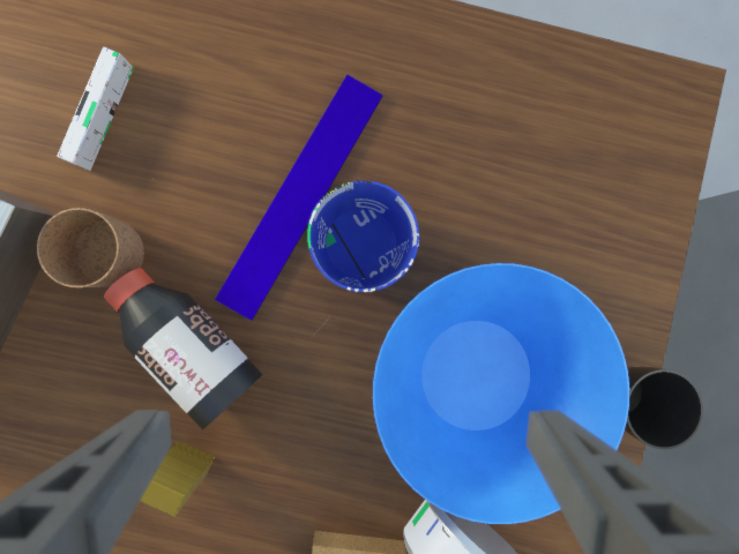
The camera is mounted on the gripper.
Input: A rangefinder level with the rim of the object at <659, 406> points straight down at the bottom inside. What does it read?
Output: 54 millimetres
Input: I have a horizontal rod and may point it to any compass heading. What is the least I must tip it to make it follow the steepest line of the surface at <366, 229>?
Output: 0 deg
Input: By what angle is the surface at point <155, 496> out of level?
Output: 0 deg
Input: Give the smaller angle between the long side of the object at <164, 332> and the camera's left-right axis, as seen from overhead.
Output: 47 deg
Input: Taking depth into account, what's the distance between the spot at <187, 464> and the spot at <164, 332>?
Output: 90 millimetres
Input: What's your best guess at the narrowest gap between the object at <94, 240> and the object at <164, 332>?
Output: 5 millimetres
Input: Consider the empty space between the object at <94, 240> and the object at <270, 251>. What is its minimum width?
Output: 58 millimetres
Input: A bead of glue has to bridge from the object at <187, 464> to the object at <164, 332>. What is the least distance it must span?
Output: 24 millimetres
